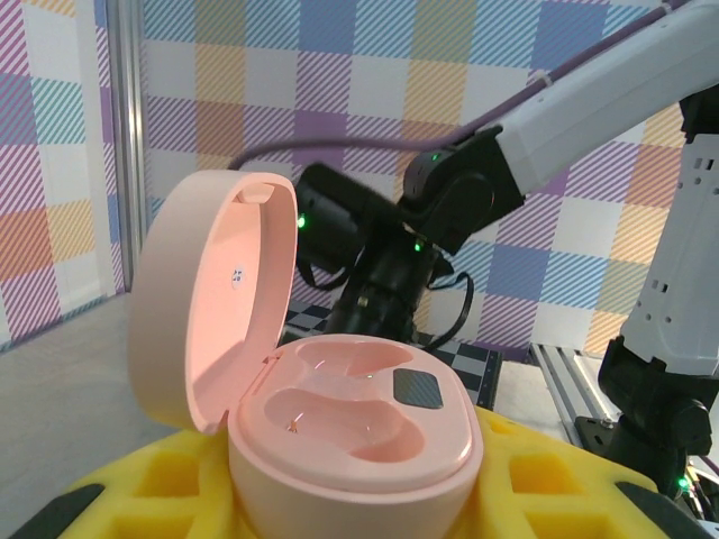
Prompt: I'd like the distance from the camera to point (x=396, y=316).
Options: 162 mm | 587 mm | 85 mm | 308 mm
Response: 308 mm

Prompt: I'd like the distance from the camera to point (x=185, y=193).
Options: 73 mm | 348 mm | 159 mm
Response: 73 mm

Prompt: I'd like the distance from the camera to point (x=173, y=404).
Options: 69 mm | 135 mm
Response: 69 mm

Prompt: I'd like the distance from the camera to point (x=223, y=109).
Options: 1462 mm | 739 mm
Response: 739 mm

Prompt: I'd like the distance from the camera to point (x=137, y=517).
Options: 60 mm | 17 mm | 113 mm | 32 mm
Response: 60 mm

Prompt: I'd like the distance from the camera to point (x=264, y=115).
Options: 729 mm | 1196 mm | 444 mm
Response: 729 mm

